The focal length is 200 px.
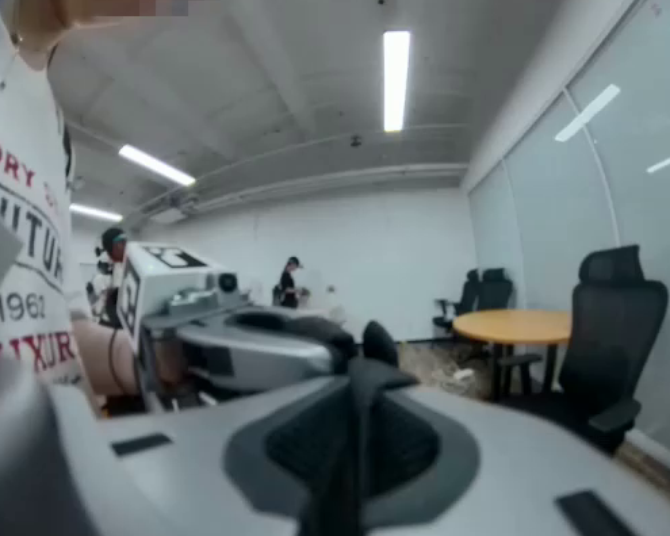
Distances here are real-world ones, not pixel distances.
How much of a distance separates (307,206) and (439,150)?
2.31 meters

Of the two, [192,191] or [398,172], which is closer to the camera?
[398,172]

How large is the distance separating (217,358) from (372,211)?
3.19m

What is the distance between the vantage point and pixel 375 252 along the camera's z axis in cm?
303.8

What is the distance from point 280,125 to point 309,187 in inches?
43.11

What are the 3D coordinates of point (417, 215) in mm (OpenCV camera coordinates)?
(1240, -804, 2904)

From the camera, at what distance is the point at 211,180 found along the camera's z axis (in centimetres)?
367.8

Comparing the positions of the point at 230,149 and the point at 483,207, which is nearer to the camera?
the point at 483,207

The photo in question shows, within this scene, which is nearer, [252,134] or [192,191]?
[252,134]

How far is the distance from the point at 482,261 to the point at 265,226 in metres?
3.48

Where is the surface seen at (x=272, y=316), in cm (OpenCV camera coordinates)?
(-5.3, 4.0, 16.7)

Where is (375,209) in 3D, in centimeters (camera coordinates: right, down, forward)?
(62.0, -92.1, 307.2)

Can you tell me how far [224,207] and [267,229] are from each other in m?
1.21

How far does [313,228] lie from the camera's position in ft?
10.85

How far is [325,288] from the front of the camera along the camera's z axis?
3.20m

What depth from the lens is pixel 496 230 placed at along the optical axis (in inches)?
77.23

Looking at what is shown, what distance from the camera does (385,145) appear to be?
2956 mm

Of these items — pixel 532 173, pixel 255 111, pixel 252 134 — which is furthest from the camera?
pixel 252 134

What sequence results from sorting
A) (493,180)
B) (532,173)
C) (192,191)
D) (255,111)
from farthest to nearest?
(192,191) > (255,111) > (493,180) > (532,173)

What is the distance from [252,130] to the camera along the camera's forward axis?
9.247 ft

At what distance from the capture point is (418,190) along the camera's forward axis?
2921 mm

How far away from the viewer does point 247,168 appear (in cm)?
349.9

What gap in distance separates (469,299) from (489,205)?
1272 mm
